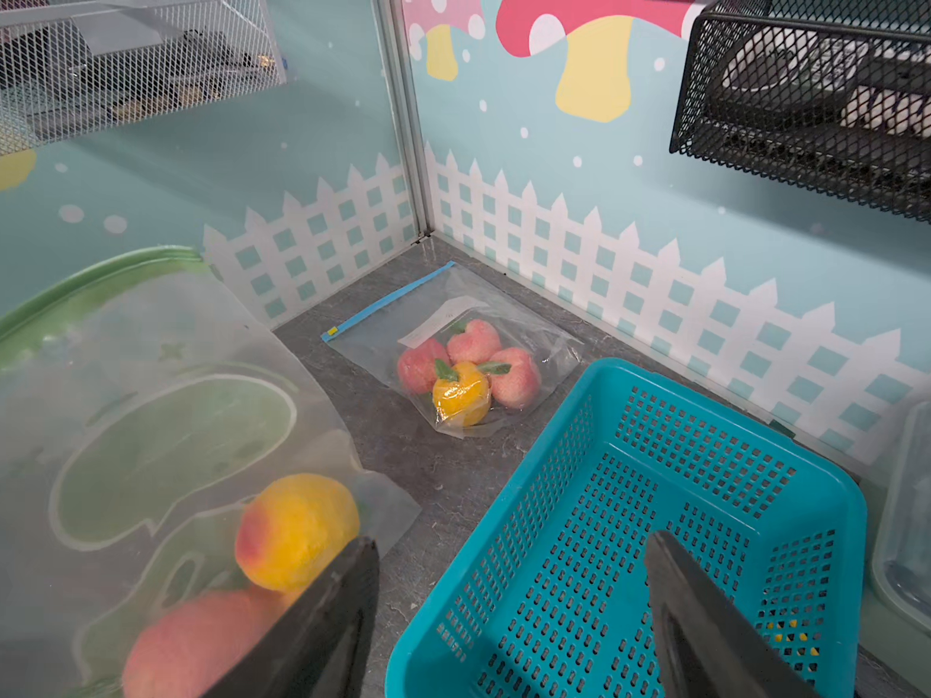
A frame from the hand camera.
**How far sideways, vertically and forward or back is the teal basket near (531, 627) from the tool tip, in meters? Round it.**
0.02 right, then 0.30 down, then 0.16 forward

